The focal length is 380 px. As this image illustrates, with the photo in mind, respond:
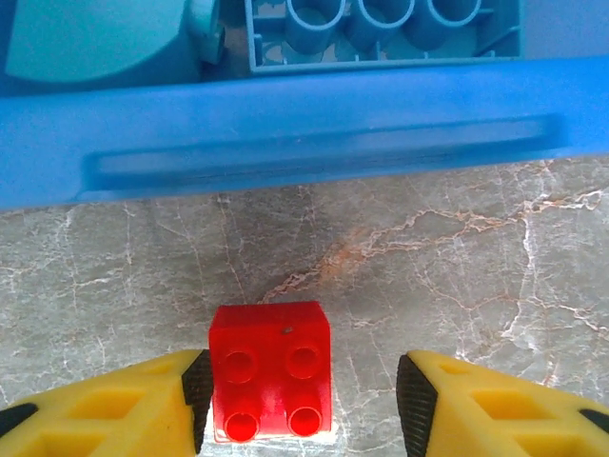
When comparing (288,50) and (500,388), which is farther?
(288,50)

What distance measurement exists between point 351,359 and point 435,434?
0.165 feet

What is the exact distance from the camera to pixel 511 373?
0.126 meters

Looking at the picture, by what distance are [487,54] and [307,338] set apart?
0.086 metres

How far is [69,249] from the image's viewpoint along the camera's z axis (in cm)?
10.8

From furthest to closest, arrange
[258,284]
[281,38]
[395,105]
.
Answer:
[258,284] > [281,38] > [395,105]

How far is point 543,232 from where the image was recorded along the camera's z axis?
0.399 ft

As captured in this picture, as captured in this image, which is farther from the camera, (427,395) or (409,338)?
(409,338)

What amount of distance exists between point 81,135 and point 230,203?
0.195 ft

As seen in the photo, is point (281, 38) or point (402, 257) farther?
point (402, 257)

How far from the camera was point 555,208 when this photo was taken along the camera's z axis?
0.397 ft

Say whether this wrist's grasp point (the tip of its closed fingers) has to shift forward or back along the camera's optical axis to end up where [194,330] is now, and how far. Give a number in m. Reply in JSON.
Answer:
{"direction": "forward", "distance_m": 0.020}

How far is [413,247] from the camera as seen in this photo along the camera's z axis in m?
0.118

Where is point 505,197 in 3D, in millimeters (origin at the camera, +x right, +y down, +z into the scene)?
(66, -10, 119)

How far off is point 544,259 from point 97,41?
138 millimetres

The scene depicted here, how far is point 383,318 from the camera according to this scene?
11.9 centimetres

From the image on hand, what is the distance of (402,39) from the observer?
9.9 centimetres

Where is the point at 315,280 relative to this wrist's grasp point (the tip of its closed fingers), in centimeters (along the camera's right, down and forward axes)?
(0.4, -1.9, 2.2)

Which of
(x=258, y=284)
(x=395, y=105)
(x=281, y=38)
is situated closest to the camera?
(x=395, y=105)

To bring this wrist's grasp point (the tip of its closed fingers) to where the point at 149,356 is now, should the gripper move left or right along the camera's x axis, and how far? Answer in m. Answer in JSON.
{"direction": "left", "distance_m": 0.047}

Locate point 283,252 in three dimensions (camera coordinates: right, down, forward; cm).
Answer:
(-0.5, 0.7, 11.4)

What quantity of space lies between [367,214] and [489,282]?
47 mm

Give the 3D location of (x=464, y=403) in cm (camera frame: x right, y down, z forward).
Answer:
(2.9, 3.0, 6.5)

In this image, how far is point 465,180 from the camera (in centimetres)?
11.7

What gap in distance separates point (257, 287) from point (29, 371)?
0.072 meters

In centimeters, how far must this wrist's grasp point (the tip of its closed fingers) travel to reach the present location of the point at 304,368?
0.3

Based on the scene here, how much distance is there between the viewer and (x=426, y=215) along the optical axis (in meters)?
0.117
